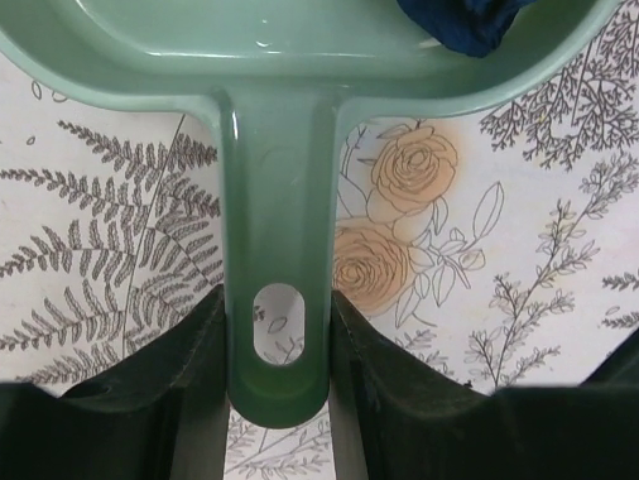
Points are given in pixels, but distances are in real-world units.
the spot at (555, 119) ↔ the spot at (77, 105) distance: 143mm.
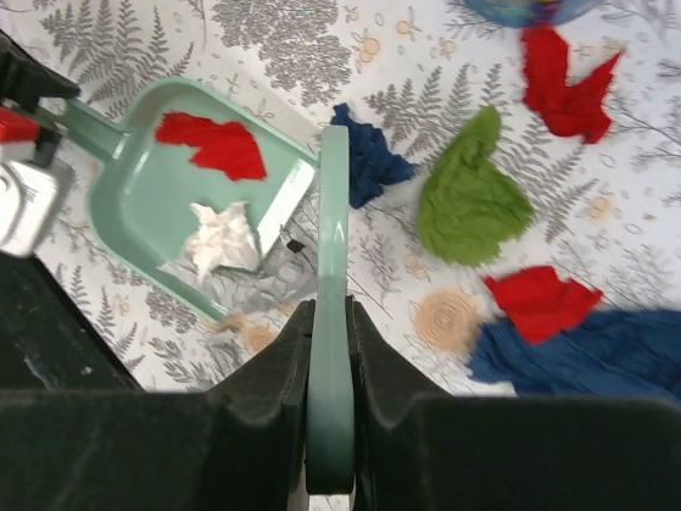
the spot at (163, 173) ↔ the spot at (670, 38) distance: 341mm.
